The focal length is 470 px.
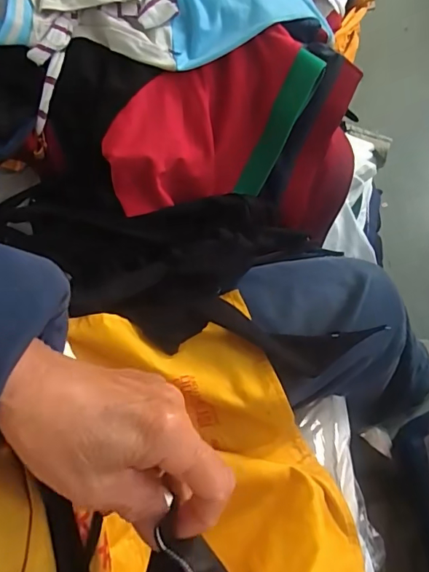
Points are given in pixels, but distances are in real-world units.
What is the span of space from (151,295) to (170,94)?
0.554 ft

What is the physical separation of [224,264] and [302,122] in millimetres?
157

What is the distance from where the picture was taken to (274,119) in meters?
0.410

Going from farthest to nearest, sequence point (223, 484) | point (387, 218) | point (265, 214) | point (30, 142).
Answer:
point (387, 218), point (265, 214), point (30, 142), point (223, 484)

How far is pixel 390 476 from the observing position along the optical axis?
2.060ft

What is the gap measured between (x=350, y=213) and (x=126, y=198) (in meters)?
0.295

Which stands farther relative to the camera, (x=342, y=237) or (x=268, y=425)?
(x=342, y=237)

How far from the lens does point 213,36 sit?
0.382 m

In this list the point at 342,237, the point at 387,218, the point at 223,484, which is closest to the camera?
the point at 223,484

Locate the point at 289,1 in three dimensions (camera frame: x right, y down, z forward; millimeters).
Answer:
(70, -265, 403)

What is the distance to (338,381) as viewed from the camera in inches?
16.91

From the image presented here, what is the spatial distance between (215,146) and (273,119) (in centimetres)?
5.8

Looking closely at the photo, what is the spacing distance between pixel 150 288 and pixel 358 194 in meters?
0.316

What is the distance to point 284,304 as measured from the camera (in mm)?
404

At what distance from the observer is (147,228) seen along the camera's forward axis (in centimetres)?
41.4

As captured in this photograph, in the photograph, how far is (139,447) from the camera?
0.229 m

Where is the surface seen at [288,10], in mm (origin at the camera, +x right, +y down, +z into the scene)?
(66, -247, 388)

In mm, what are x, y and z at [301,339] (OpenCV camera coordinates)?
(71, 41, 388)

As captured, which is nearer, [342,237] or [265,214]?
[265,214]

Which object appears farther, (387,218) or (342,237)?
(387,218)

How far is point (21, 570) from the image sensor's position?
10.26 inches

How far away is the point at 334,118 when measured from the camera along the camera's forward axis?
0.424m

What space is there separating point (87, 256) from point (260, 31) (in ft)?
0.819
